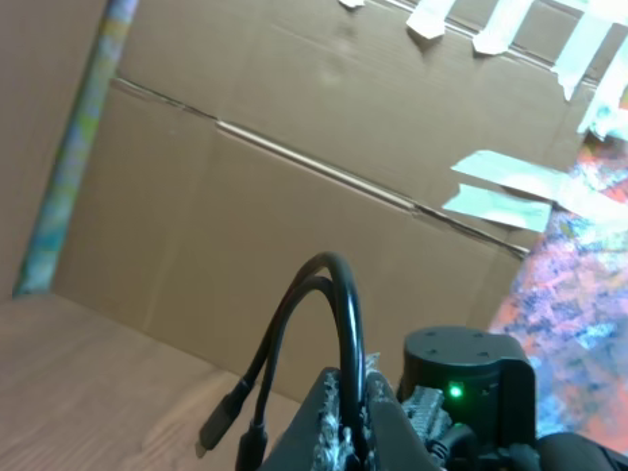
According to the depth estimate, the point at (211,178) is 32in from the camera.
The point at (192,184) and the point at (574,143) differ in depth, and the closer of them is the point at (574,143).
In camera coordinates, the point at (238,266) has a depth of 33in.
